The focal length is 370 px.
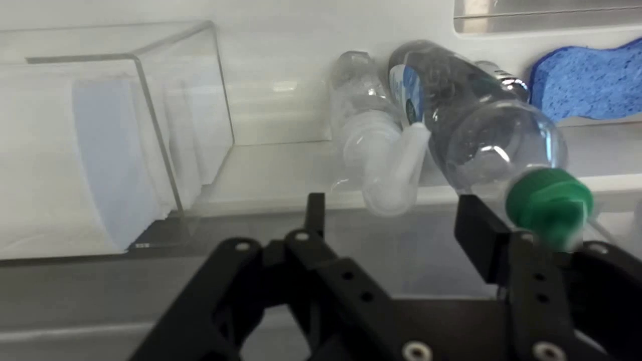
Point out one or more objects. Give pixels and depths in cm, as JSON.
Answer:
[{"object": "pump spout", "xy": [408, 152], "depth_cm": 17.5}, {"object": "dish-soap bottle", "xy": [469, 107], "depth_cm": 18.8}]

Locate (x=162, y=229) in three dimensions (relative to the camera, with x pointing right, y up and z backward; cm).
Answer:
(-10.0, -3.0, -22.9)

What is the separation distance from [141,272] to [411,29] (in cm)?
27.9

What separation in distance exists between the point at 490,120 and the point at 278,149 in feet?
0.70

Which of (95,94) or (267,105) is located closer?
(95,94)

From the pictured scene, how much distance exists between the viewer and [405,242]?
26.1cm

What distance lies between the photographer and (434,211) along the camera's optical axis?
29.2 centimetres

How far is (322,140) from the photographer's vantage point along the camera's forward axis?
1.184ft

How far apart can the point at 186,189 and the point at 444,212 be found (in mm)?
193

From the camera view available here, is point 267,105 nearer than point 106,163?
No

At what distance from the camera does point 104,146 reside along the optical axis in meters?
0.16

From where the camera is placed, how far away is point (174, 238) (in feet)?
0.78

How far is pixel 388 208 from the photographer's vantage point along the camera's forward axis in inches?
7.10

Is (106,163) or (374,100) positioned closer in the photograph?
(106,163)

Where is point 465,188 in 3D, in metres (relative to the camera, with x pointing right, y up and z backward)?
(0.071, -0.003, -0.183)

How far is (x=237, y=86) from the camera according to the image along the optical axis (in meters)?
0.33

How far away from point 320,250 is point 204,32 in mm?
234

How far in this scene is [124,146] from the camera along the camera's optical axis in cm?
17.7
